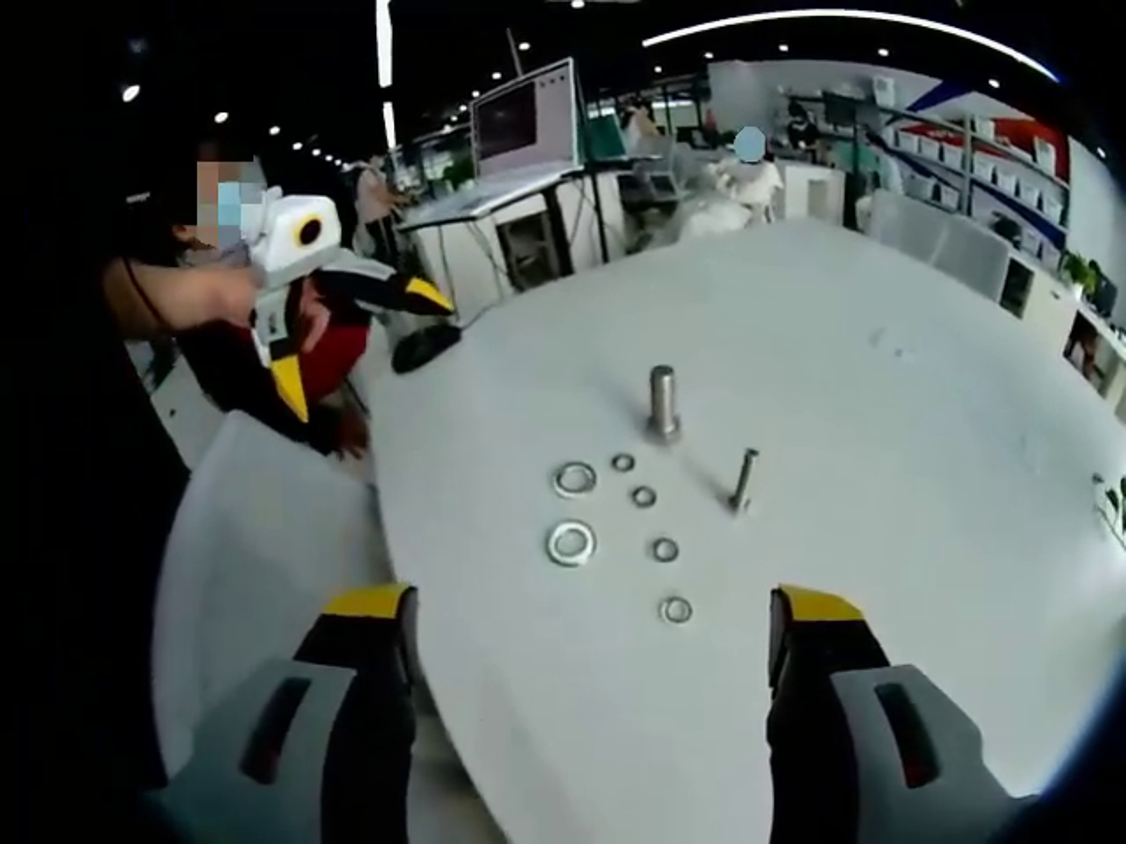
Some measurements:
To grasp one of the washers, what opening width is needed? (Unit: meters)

0.034

